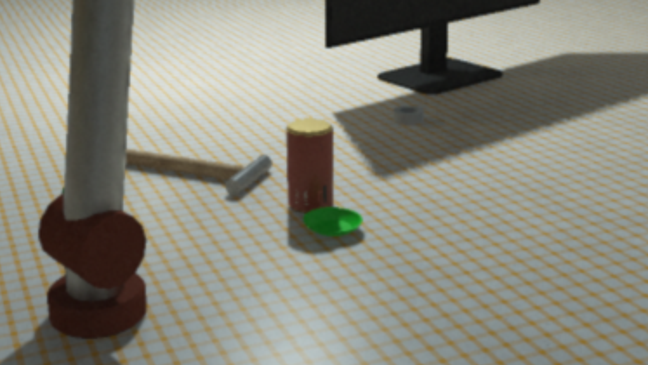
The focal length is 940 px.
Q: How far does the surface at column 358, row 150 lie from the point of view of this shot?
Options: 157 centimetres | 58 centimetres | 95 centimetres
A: 157 centimetres
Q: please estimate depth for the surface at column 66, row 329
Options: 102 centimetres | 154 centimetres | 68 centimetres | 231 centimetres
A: 102 centimetres
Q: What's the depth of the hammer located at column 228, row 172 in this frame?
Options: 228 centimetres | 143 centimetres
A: 143 centimetres
